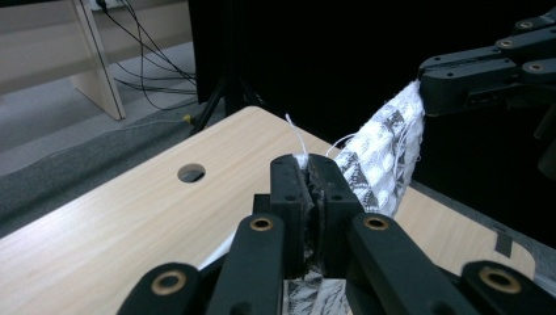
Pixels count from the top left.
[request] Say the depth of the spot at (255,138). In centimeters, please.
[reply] 59.6 cm
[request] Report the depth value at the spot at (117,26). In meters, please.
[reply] 1.393 m
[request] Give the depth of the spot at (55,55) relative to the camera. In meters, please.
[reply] 1.261 m
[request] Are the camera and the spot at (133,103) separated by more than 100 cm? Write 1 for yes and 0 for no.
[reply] 1
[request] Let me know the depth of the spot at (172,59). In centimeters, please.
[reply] 223.6 cm
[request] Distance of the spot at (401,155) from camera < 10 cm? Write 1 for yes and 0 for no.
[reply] 0
